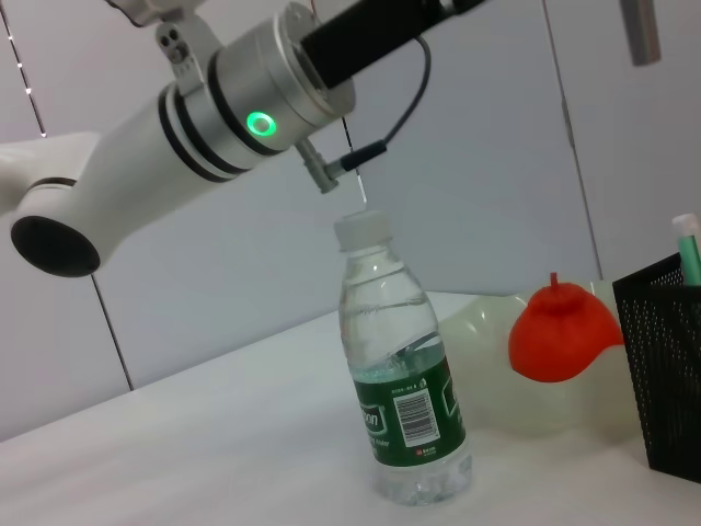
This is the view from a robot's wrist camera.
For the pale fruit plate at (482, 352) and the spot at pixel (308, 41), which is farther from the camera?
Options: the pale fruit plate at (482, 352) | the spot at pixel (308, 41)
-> the pale fruit plate at (482, 352)
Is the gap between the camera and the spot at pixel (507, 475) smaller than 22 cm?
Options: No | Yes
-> No
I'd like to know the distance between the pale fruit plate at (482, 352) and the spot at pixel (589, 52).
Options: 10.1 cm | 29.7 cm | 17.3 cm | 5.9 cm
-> 29.7 cm
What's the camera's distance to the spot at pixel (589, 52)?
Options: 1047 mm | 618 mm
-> 618 mm
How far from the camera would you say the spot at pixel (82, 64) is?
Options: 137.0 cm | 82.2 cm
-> 82.2 cm
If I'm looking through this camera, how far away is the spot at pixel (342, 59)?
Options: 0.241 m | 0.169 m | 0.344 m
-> 0.344 m
